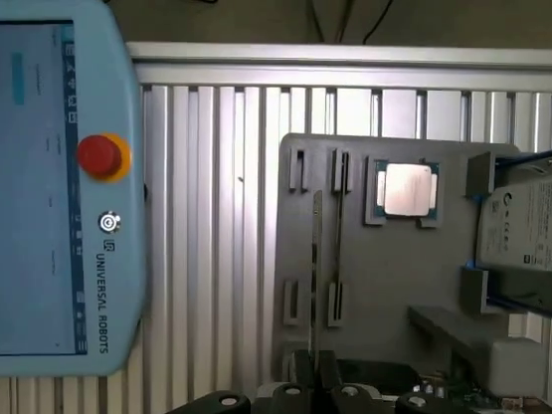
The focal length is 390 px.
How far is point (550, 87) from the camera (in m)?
0.341
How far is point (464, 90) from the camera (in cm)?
34.1
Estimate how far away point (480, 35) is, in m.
1.141
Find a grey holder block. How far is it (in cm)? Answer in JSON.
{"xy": [479, 173], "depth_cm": 31.2}
